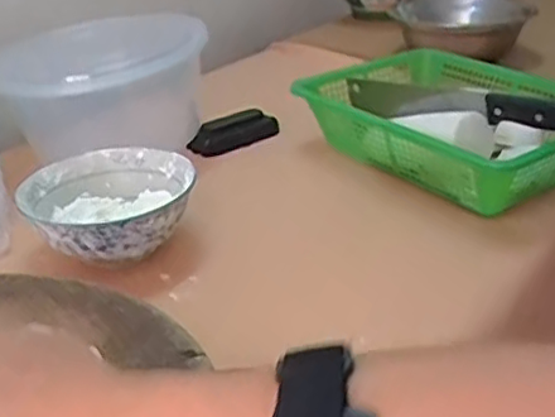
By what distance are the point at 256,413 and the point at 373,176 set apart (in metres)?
0.509

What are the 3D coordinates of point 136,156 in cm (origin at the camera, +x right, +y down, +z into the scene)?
(-13.1, -4.9, 68.3)

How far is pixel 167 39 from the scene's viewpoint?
0.809 meters

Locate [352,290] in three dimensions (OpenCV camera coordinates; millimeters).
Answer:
(86, 93, 827)

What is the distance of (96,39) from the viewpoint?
0.824 meters

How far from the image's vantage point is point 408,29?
1055 millimetres

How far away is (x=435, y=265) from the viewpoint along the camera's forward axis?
0.707m

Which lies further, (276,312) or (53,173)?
(276,312)

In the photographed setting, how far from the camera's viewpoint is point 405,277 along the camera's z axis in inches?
29.62

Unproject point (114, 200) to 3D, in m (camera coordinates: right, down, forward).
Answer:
(-0.150, -0.008, 0.676)

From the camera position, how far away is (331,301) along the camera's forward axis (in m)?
0.862

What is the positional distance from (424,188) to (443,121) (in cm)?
7.7

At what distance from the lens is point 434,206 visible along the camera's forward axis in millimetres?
682

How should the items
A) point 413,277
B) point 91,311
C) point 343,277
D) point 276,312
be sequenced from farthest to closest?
point 276,312 > point 343,277 > point 413,277 > point 91,311

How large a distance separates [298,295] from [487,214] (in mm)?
289

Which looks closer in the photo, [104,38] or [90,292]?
[90,292]

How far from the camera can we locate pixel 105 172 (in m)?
0.678

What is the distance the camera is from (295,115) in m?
1.214

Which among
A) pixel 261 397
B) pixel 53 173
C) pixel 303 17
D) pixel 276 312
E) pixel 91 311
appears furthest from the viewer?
pixel 303 17

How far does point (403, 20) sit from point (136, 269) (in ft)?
2.079

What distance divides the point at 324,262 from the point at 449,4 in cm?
48.5

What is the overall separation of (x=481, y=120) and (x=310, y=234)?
0.227 meters

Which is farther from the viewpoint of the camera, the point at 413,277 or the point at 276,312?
the point at 276,312
